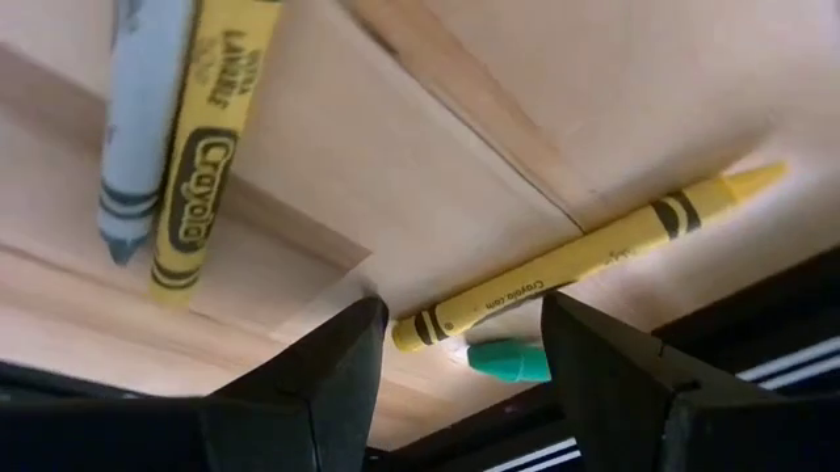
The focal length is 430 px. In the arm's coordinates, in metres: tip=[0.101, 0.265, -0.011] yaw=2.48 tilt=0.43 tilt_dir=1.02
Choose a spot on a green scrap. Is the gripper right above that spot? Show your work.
Green scrap: at (505, 361)
Going straight down, the gripper lands at: (469, 307)
Error right in the image ~ 0.011 m
Error up in the image ~ -0.017 m
Image right, in the arm's axes = (cos(yaw), sin(yaw)) = (cos(2.48), sin(2.48)) = (-0.789, 0.614)
Image up, in the arm's axes = (-sin(yaw), cos(yaw)) = (-0.614, -0.789)
Move = error right * image right + error up * image up = 0.011 * (-0.789, 0.614) + (-0.017) * (-0.614, -0.789) = (0.002, 0.020) m
Target = tip + move = (0.101, 0.265) + (0.002, 0.020) = (0.103, 0.285) m
Length of the move = sqrt(0.002**2 + 0.020**2) = 0.02010 m
Lined up (within 0.02 m)? 0.02010 >= 0.02, so no
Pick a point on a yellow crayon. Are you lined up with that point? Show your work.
Yellow crayon: at (586, 260)
Going straight down, the gripper lands at: (469, 307)
Error right in the image ~ 0.022 m
Error up in the image ~ 0.024 m
Image right, in the arm's axes = (cos(yaw), sin(yaw)) = (cos(2.48), sin(2.48)) = (-0.789, 0.614)
Image up, in the arm's axes = (-sin(yaw), cos(yaw)) = (-0.614, -0.789)
Move = error right * image right + error up * image up = 0.022 * (-0.789, 0.614) + 0.024 * (-0.614, -0.789) = (-0.032, -0.005) m
Target = tip + move = (0.101, 0.265) + (-0.032, -0.005) = (0.069, 0.260) m
Length of the move = sqrt((-0.032)**2 + (-0.005)**2) = 0.032 m
Lined up (within 0.02 m)? 0.032 >= 0.02, so no
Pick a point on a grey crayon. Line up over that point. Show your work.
Grey crayon: at (131, 118)
Going straight down, the gripper lands at: (469, 307)
Error right in the image ~ -0.052 m
Error up in the image ~ 0.061 m
Image right, in the arm's axes = (cos(yaw), sin(yaw)) = (cos(2.48), sin(2.48)) = (-0.789, 0.614)
Image up, in the arm's axes = (-sin(yaw), cos(yaw)) = (-0.614, -0.789)
Move = error right * image right + error up * image up = -0.052 * (-0.789, 0.614) + 0.061 * (-0.614, -0.789) = (0.004, -0.080) m
Target = tip + move = (0.101, 0.265) + (0.004, -0.080) = (0.105, 0.185) m
Length of the move = sqrt(0.004**2 + (-0.080)**2) = 0.080 m
Already lined up (within 0.02 m)? 0.080 >= 0.02, so no
